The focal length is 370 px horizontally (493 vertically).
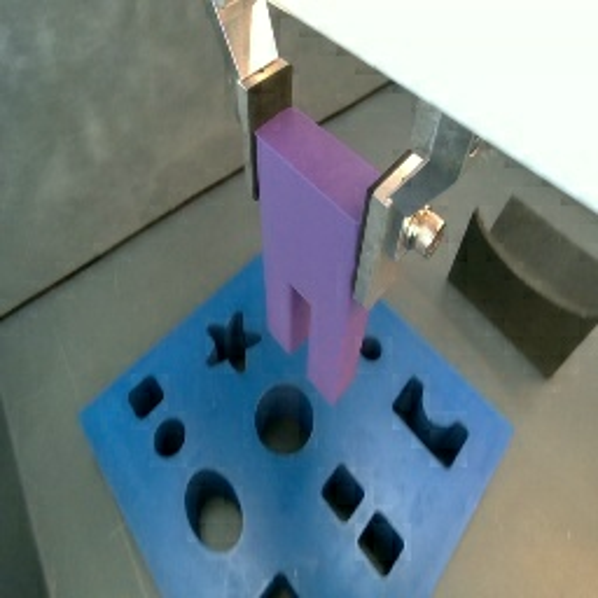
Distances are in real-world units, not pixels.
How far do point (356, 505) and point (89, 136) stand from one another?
1.241 feet

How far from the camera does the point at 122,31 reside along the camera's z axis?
1.294 feet

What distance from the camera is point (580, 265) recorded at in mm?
371

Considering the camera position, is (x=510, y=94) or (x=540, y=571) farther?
(x=540, y=571)

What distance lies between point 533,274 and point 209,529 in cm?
37.8

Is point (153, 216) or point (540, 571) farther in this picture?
point (153, 216)

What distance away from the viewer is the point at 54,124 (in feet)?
1.220

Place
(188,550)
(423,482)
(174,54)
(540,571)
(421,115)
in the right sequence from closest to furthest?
(421,115)
(188,550)
(423,482)
(540,571)
(174,54)

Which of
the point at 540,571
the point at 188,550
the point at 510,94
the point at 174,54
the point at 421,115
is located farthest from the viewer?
the point at 174,54

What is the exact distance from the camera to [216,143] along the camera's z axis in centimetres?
45.2

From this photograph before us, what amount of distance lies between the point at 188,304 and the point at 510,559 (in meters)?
0.322

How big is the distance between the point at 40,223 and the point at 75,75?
121 millimetres

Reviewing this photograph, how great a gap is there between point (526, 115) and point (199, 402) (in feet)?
0.818

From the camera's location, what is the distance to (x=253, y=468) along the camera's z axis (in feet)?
0.820

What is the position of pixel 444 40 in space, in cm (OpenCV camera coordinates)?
(2.9, -3.7, 6.8)

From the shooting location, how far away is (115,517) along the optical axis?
0.280 meters

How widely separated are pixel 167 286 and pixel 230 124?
17.9 cm

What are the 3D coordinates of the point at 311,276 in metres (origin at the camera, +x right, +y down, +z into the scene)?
(0.009, -0.008, 0.157)

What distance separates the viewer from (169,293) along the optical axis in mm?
382

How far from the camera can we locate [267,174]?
0.148m

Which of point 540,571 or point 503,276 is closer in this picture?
point 540,571

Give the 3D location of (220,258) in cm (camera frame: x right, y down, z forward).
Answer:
(-7.9, -3.6, 40.6)

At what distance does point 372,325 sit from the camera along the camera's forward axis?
306 millimetres
